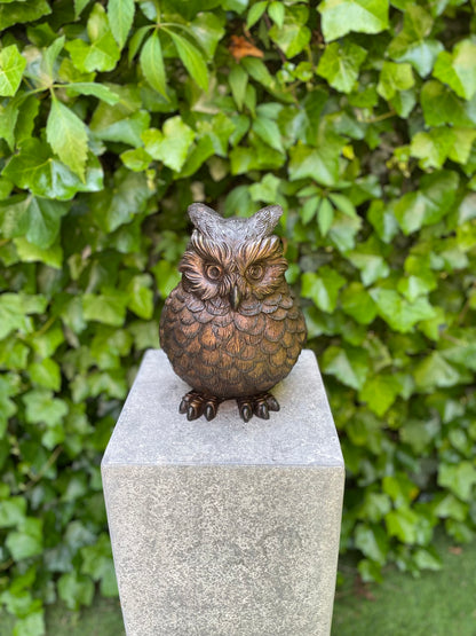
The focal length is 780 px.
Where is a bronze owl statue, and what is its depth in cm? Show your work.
Pixel: (231, 315)
Edges: (236, 219), (243, 418)
Size in pixels = sqrt((243 - 236)^2 + (418 - 219)^2) = 199 px
Actual size: about 22.0 cm
Distance from the camera = focal length * actual size / size in pixels = 780 * 22.0 / 199 = 86.2 cm
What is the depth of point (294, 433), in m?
0.905
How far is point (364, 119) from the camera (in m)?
1.213
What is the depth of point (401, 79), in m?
1.162
